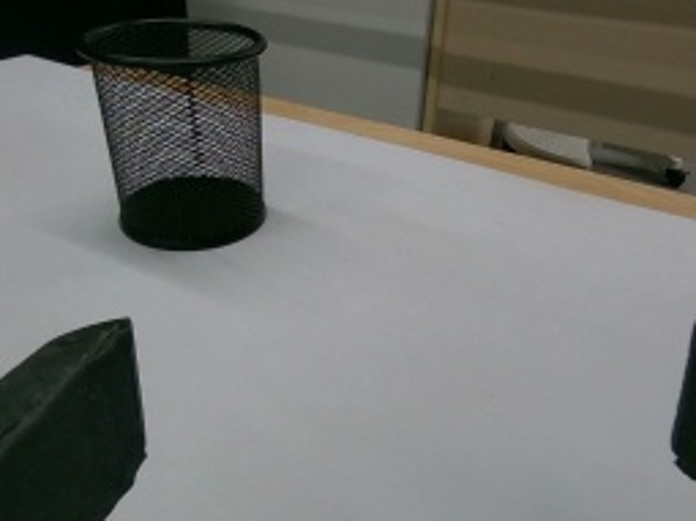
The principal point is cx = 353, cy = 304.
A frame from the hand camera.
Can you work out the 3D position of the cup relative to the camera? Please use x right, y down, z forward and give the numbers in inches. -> [-3.1, -4.1, 10.2]
